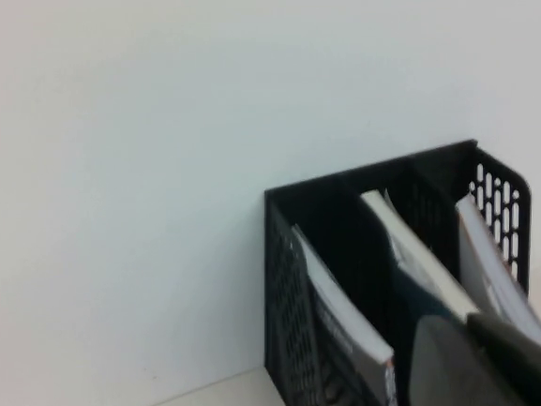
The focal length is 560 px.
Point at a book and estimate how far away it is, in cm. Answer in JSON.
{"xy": [416, 261], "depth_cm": 49.1}
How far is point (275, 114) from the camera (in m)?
0.544
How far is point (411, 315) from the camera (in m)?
0.505
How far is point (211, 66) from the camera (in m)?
0.493
